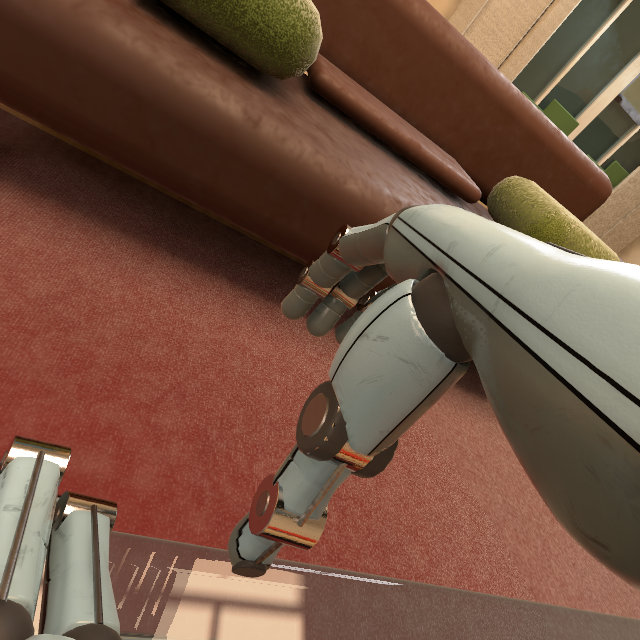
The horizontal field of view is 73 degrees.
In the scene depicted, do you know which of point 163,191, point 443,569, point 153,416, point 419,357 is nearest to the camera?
point 419,357

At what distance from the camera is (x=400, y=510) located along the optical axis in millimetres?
964

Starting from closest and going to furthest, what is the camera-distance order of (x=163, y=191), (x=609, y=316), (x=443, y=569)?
(x=609, y=316) → (x=443, y=569) → (x=163, y=191)

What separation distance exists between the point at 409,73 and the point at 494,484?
136.3 centimetres

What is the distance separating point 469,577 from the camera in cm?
94.9

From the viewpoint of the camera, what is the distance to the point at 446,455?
1215mm

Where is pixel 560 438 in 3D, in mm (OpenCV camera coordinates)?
(35, 17, 62)

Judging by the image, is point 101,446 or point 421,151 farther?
point 421,151

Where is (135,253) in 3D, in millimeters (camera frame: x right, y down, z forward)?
(-442, -159, 1025)

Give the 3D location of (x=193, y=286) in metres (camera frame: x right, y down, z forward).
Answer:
(-0.316, -0.084, 1.068)

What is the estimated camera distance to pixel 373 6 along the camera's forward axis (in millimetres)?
1339

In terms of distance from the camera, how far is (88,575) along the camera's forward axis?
120 millimetres

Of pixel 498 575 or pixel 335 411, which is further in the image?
pixel 498 575

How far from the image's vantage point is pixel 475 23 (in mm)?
2742

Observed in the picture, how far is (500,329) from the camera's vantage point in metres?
0.077

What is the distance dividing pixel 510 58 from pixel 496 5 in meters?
0.332

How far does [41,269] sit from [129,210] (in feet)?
1.137

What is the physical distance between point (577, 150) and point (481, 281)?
205.2 centimetres

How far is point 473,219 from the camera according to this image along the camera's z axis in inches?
4.65

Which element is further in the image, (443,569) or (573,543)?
(573,543)

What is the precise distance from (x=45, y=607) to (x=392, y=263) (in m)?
0.135

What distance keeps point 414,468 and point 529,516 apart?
1.475ft

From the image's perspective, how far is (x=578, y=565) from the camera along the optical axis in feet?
4.036
